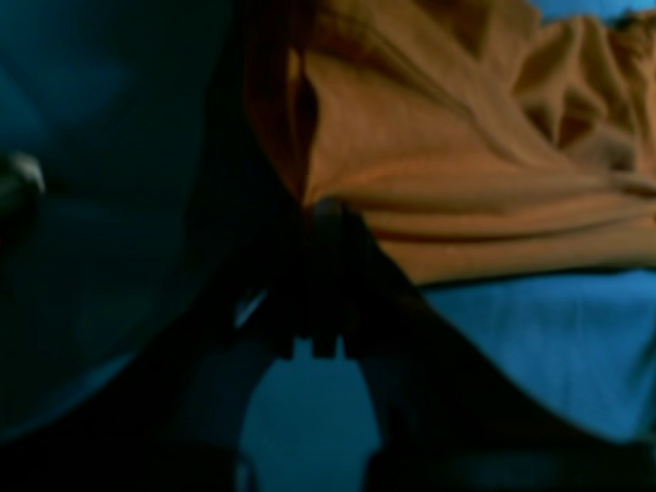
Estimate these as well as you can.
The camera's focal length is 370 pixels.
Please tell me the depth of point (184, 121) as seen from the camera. Roughly 0.125 m from the viewpoint.
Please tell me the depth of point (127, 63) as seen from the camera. Roughly 0.115 m from the viewpoint.
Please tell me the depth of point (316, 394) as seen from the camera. Roughly 0.153 m from the viewpoint.
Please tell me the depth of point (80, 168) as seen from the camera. Roughly 0.107 m from the viewpoint.
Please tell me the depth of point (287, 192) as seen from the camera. Roughly 0.141 m from the viewpoint.
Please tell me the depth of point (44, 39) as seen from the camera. Roughly 0.103 m from the viewpoint.
